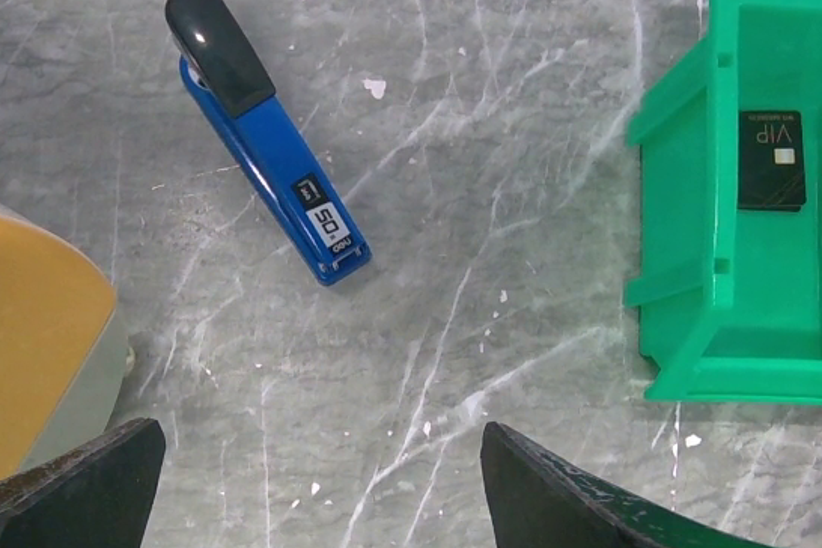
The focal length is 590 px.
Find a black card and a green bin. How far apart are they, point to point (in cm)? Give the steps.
Black card: at (771, 134), depth ~ 32.4 cm
Green bin: at (727, 133), depth ~ 24.6 cm
Gap in the image plane ~ 8.1 cm
Depth gap = 32.4 - 24.6 = 7.8 cm
Straight-line distance = sqrt(gap in the image plane**2 + depth gap**2) = sqrt(8.1**2 + 7.8**2) = 11.2 cm
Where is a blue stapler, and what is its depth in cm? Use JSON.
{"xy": [226, 77], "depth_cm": 27.1}
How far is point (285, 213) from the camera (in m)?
0.31
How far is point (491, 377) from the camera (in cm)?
31.8
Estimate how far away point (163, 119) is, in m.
0.32
